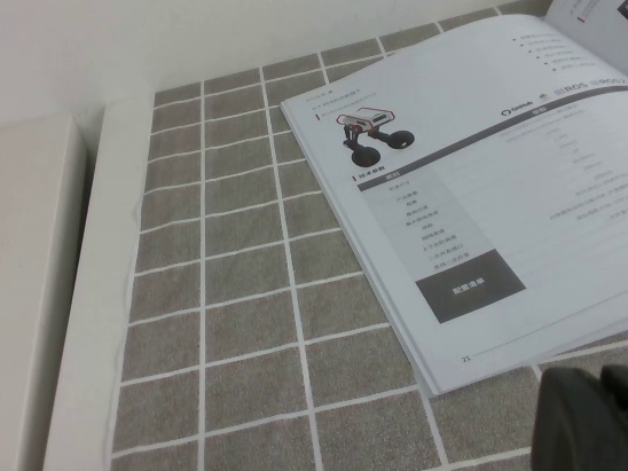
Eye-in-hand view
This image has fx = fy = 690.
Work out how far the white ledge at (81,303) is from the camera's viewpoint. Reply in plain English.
From the viewpoint of this photo, the white ledge at (81,303) is 15.9 in away.
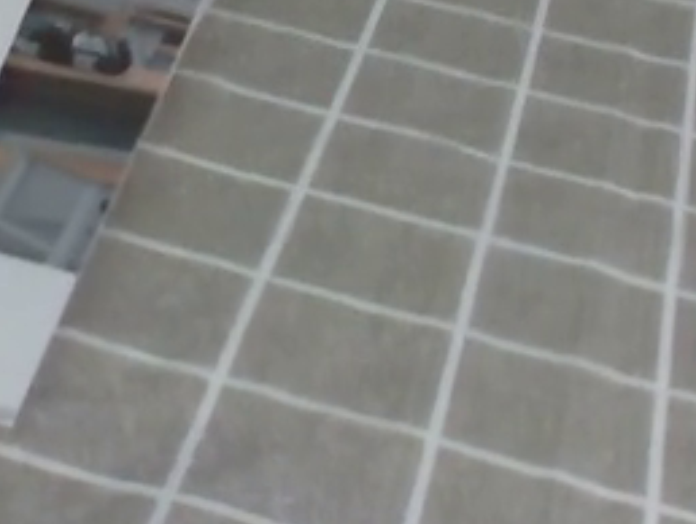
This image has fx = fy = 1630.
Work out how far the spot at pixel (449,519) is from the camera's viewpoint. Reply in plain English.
From the viewpoint of this photo, the spot at pixel (449,519) is 13.5 in away.
